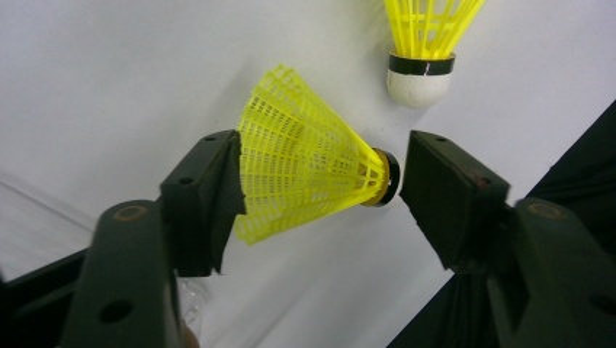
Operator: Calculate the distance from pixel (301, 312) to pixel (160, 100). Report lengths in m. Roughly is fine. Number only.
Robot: 0.13
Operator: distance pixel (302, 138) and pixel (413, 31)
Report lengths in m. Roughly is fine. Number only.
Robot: 0.06
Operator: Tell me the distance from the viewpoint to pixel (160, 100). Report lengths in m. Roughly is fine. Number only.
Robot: 0.13
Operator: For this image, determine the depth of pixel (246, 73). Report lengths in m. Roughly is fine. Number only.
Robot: 0.14
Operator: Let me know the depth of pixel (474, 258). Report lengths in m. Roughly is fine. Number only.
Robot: 0.08
